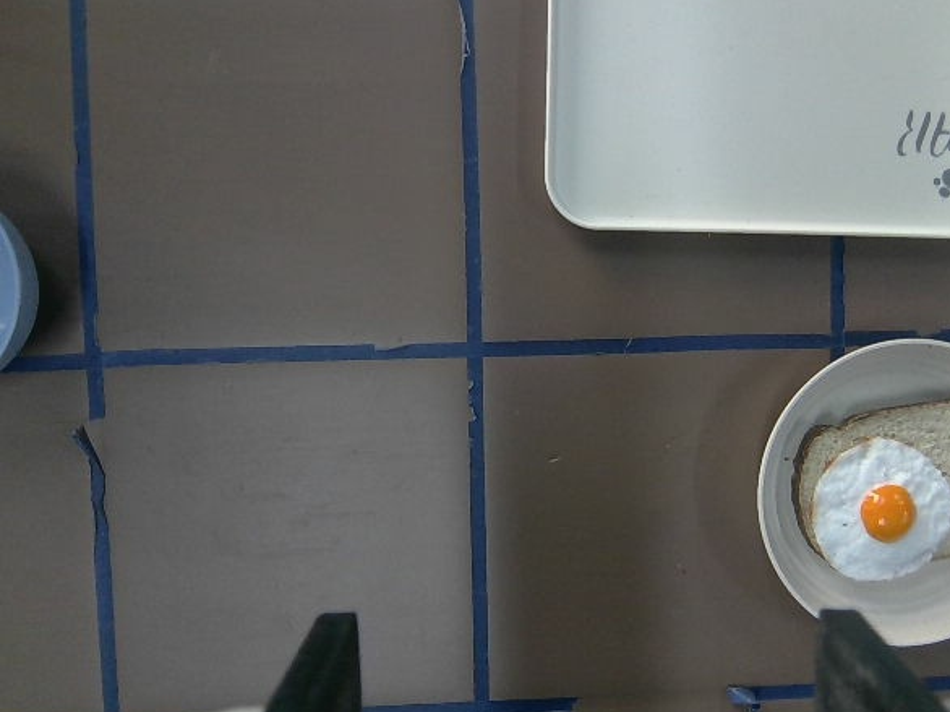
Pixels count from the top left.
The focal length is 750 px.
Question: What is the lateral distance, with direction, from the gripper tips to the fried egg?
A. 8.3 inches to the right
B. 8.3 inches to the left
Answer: A

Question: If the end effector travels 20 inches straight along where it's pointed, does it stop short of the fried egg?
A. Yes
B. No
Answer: B

